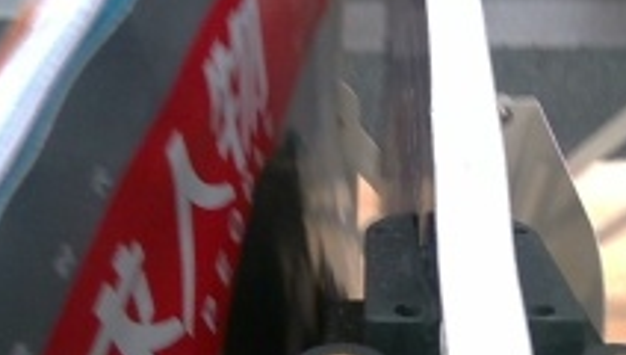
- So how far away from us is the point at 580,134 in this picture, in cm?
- 136.4 centimeters.
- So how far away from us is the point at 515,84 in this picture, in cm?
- 148.5 centimeters.
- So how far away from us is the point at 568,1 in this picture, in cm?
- 171.3 centimeters.
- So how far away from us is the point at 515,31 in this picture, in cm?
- 162.8 centimeters.
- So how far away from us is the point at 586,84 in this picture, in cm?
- 148.1 centimeters.
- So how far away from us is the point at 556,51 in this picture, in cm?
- 156.4 centimeters.
